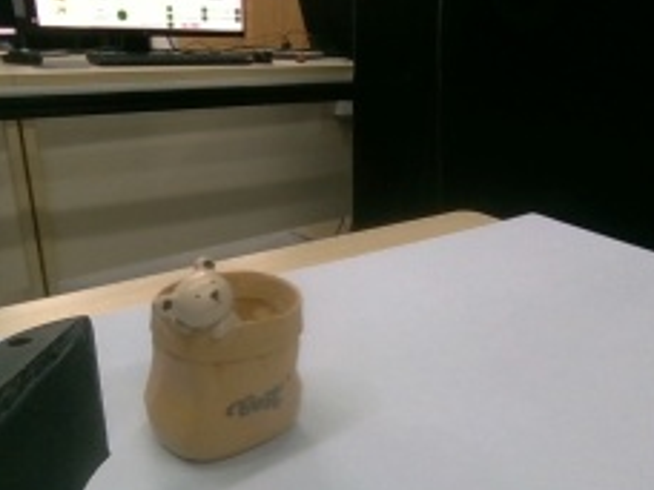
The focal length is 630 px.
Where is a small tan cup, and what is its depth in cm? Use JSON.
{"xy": [222, 391], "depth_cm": 30.4}
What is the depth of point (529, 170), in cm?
138.5
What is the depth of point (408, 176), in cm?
160.7
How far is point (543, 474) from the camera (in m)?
0.33
